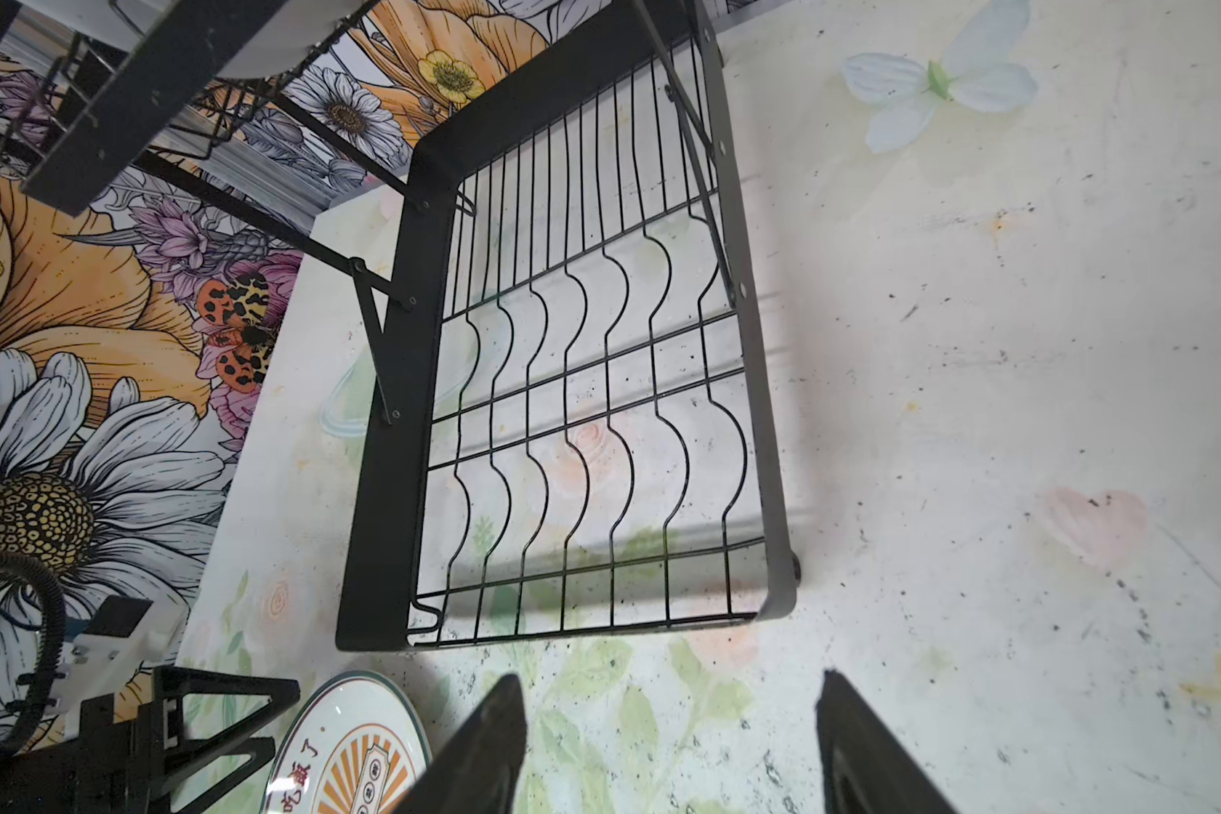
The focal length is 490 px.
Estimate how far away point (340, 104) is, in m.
0.56
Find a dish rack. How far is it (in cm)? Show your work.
Pixel: (574, 496)
Edge pixels: (524, 65), (570, 635)
Span in pixels = sqrt((570 - 524)^2 + (635 - 65)^2) = 572 px
Actual span: about 41.2 cm
Distance = focal length * actual span / span in pixels = 490 * 41.2 / 572 = 35.3 cm
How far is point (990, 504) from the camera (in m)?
0.23
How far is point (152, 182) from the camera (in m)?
0.58
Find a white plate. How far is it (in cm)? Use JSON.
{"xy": [356, 754], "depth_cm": 37.4}
